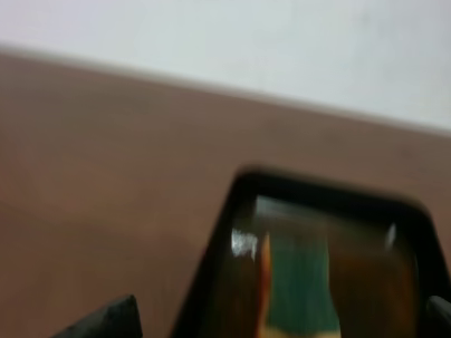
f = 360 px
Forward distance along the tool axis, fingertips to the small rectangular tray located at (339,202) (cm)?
24.6
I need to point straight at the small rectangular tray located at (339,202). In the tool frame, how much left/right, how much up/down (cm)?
6.0 right, then 10.0 down
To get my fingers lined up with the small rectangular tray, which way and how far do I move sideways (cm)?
6.0 right
